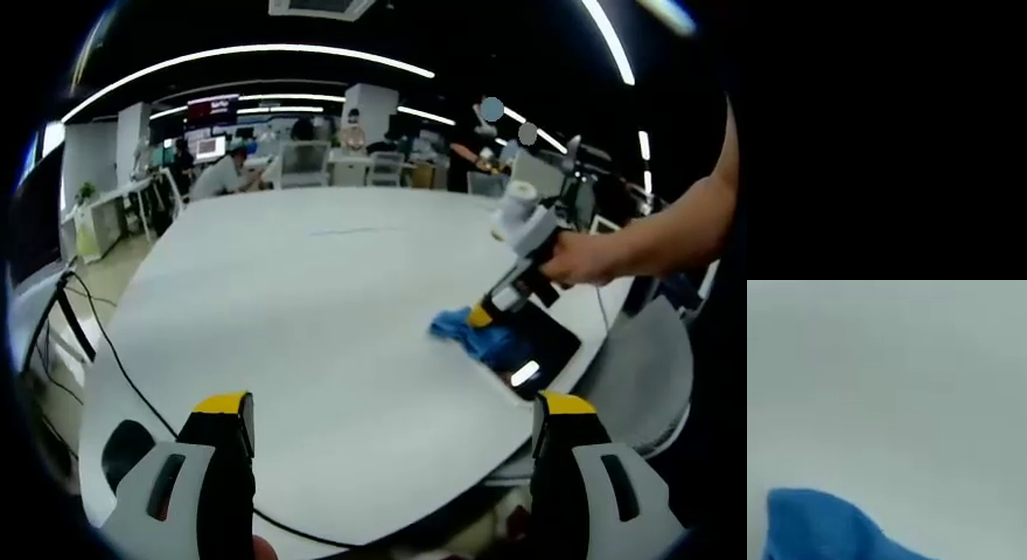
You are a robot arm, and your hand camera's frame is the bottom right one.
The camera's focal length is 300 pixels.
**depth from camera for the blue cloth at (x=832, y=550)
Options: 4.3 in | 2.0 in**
4.3 in

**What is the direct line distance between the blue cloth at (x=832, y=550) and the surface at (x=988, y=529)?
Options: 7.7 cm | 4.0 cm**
7.7 cm

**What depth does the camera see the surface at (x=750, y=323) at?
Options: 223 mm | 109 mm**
223 mm

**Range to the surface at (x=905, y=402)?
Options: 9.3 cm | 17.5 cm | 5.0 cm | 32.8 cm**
17.5 cm

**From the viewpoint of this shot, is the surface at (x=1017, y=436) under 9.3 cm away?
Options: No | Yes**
No

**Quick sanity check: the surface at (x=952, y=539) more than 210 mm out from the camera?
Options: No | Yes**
No

